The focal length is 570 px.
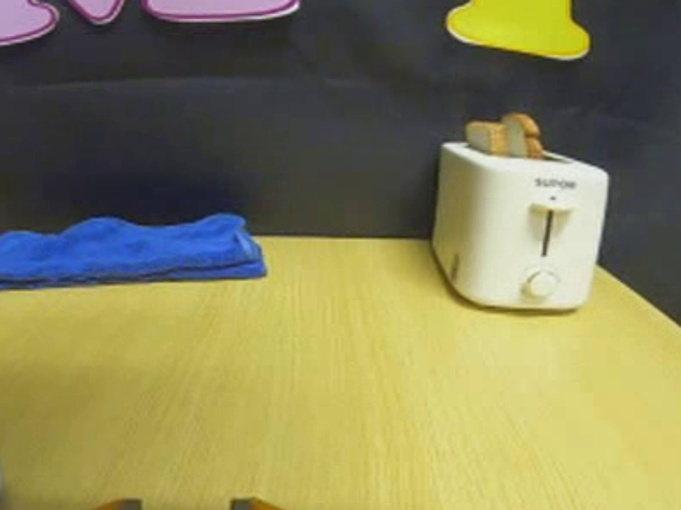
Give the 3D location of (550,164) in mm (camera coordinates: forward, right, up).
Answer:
(474, 196, 94)

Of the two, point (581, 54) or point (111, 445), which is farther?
point (581, 54)

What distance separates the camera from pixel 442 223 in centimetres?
62.8

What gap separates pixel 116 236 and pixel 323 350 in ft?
1.133

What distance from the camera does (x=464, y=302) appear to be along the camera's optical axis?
21.52 inches

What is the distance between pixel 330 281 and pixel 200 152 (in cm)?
23.3

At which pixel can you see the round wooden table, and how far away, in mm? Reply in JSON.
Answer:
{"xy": [371, 419], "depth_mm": 352}

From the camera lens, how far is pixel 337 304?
53.1 centimetres

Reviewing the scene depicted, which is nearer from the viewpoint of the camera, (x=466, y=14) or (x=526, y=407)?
(x=526, y=407)

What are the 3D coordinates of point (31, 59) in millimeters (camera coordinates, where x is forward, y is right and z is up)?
(532, -337, 273)

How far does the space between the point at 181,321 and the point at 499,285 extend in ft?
0.975

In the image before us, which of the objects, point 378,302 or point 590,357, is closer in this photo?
point 590,357

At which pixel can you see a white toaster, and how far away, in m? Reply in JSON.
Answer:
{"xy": [519, 224], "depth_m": 0.474}

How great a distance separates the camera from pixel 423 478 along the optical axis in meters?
0.294

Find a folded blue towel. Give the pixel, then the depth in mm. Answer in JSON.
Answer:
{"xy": [107, 252], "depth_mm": 585}

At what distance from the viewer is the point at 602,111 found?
62.6 centimetres

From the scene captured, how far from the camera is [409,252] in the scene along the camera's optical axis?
679 mm

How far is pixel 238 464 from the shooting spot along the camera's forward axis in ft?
0.978

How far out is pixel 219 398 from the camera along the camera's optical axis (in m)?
0.364

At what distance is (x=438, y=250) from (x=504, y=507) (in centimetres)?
40.3
